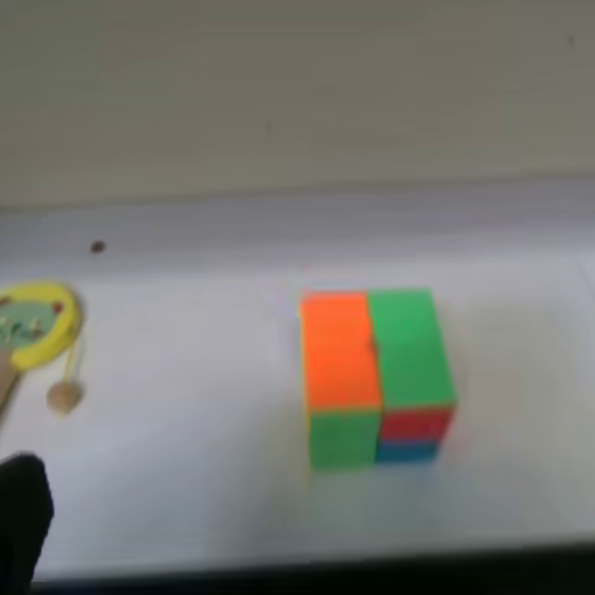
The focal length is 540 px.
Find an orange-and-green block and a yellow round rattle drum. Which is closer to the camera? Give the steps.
Orange-and-green block: pixel (382, 399), depth: about 18.7 cm
Yellow round rattle drum: pixel (22, 329), depth: about 26.2 cm
Comparison: 18.7 < 26.2
Closer: orange-and-green block
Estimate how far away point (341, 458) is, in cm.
21.5
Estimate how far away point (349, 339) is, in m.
0.203
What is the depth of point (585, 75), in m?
0.297
